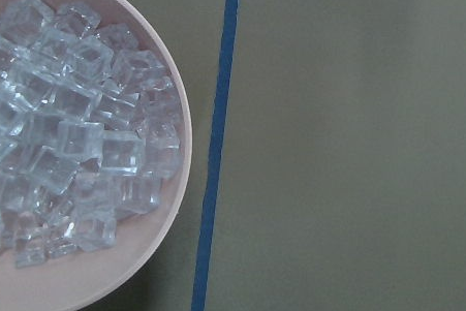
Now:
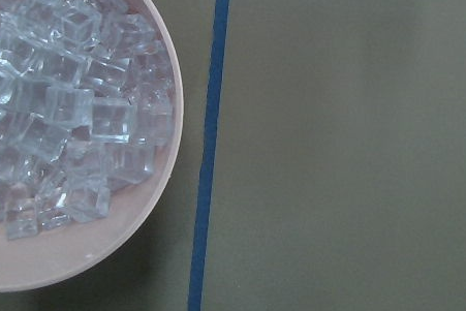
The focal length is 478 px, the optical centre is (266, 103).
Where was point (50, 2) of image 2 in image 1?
[63, 38]
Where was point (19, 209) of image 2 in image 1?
[27, 238]
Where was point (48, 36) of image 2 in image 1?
[60, 71]
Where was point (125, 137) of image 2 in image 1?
[133, 170]
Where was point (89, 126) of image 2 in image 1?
[98, 158]
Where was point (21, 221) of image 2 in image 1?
[29, 250]
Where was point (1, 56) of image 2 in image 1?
[15, 89]
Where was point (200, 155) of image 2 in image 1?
[204, 184]
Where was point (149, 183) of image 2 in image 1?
[156, 214]
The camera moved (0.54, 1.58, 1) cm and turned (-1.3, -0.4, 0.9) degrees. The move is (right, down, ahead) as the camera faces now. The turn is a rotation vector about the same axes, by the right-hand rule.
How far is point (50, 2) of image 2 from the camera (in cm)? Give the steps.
In image 1: (63, 38)
Lens distortion: small
Corrected for the turn = (63, 38) rotated by (1.3, 0.4, -0.9) degrees = (65, 30)
Shift in y = 30 - 2 = 28 px
Pixels from centre = 30 - 103 = -73 px
Depth = (focal length * move down - pixels from centre * move ahead) / shift = (478 * 1.58 - (-73) * 1) / 28 = (755.24 - (-73)) / 28 = 828.24 / 28 = 29.6 cm
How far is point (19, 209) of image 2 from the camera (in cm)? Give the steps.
In image 1: (27, 238)
Lens distortion: small
Corrected for the turn = (27, 238) rotated by (1.3, 0.4, -0.9) degrees = (35, 230)
Shift in y = 230 - 209 = 21 px
Pixels from centre = 230 - 103 = 127 px
Depth = (focal length * move down - pixels from centre * move ahead) / shift = (478 * 1.58 - 127 * 1) / 21 = (755.24 - 127) / 21 = 628.24 / 21 = 29.9 cm
